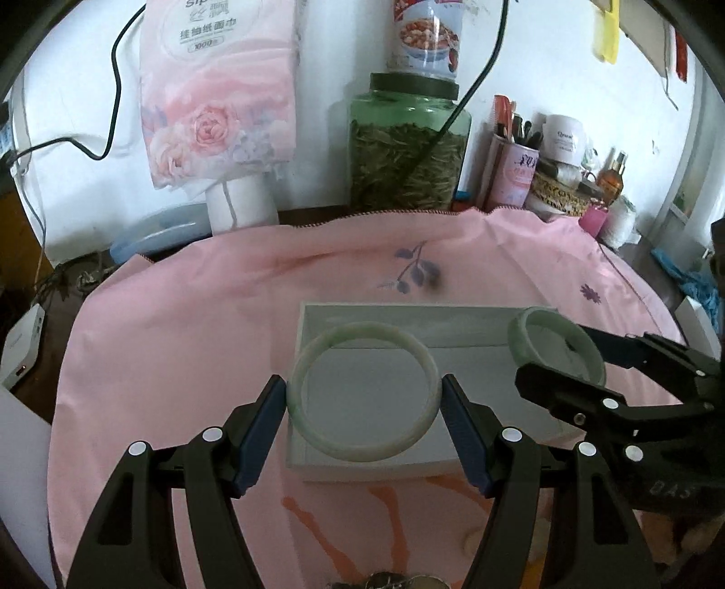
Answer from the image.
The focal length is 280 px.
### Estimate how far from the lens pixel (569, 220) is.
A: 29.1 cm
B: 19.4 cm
A

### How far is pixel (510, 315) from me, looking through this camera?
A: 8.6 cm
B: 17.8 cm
B

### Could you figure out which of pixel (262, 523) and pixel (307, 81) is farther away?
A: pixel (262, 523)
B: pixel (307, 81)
B

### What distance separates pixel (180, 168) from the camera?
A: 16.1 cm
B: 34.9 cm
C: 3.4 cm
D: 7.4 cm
A

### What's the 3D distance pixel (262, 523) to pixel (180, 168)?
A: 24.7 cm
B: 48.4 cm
A

